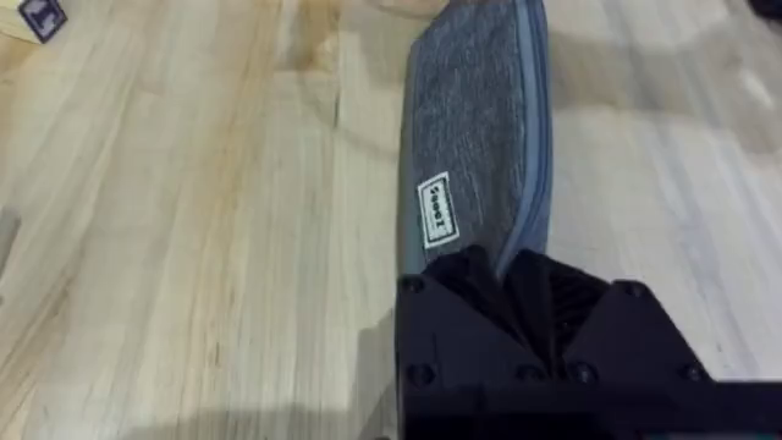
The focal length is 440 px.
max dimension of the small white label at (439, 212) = 3.4 centimeters.
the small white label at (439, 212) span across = 1.6 centimeters.
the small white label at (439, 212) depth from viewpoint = 21.4 centimeters.
